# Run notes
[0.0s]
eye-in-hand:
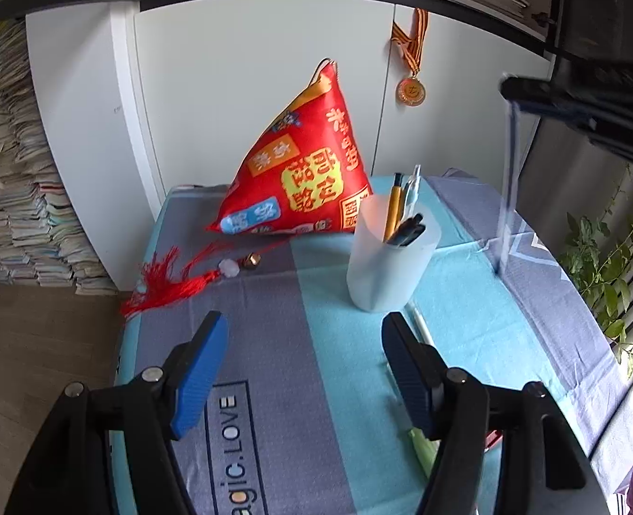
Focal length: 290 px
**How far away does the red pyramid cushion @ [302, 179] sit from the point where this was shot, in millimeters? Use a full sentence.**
The estimated depth of the red pyramid cushion @ [302, 179] from the camera is 269 millimetres.

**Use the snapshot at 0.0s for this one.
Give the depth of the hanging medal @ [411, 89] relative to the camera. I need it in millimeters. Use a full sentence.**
The distance from the camera to the hanging medal @ [411, 89] is 532 millimetres.

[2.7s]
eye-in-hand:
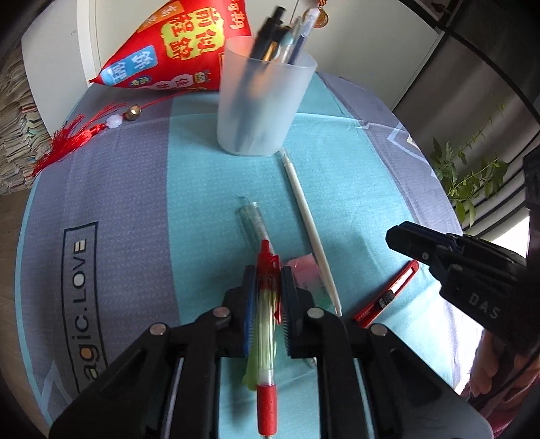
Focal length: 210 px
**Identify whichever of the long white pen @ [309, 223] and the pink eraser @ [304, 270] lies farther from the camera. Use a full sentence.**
Comparing the long white pen @ [309, 223] with the pink eraser @ [304, 270], the object at greater depth is the long white pen.

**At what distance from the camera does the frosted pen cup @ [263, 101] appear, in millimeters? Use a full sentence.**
In camera coordinates, the frosted pen cup @ [263, 101] has a depth of 130 millimetres.

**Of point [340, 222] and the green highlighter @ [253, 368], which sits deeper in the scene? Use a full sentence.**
Looking at point [340, 222] and the green highlighter @ [253, 368], the one further back is point [340, 222].

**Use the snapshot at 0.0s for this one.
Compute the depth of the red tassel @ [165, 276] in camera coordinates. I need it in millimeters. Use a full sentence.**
The range from the camera to the red tassel @ [165, 276] is 288 millimetres.

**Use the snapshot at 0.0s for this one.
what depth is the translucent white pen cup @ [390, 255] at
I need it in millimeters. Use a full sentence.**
From the look of it, the translucent white pen cup @ [390, 255] is 221 millimetres from the camera.

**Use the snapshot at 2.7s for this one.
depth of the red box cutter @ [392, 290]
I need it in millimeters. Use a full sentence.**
The range from the camera to the red box cutter @ [392, 290] is 147 millimetres.

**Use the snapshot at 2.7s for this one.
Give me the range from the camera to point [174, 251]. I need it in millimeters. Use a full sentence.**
Point [174, 251] sits 130 millimetres from the camera.

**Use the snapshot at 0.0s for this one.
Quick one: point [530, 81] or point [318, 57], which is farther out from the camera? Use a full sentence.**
Seen from the camera, of point [318, 57] and point [530, 81] the further one is point [318, 57].

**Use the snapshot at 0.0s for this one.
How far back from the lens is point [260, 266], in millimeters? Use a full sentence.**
The depth of point [260, 266] is 313 millimetres.

